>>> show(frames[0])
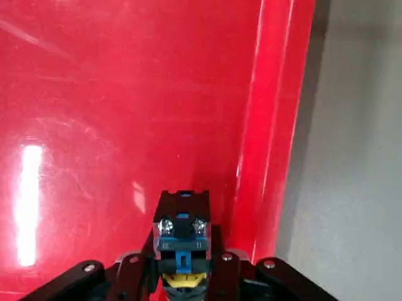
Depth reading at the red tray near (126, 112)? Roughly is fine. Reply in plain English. Approximately 0.17 meters.
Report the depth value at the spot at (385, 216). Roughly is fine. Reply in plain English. Estimated at 0.18 meters.
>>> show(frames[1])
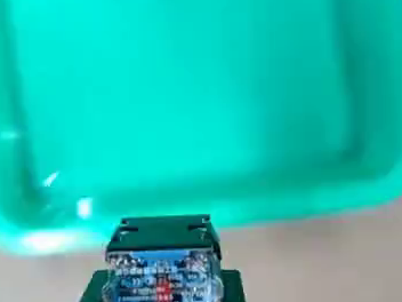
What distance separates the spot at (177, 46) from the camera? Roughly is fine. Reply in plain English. It's about 0.27 meters away.
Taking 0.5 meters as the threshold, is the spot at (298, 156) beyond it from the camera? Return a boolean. False
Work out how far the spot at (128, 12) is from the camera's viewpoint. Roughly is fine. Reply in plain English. That's 0.27 meters.
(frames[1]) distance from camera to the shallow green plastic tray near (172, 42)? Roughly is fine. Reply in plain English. 0.27 meters.
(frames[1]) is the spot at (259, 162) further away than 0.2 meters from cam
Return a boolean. True
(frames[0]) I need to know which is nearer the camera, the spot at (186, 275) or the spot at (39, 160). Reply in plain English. Looks like the spot at (186, 275).
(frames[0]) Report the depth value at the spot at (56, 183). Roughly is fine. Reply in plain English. Looks like 0.17 meters.
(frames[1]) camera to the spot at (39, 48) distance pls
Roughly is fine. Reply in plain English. Close to 0.28 meters.
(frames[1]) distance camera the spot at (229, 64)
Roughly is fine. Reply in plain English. Its depth is about 0.27 meters.
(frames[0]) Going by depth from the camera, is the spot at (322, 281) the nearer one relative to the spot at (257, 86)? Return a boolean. False
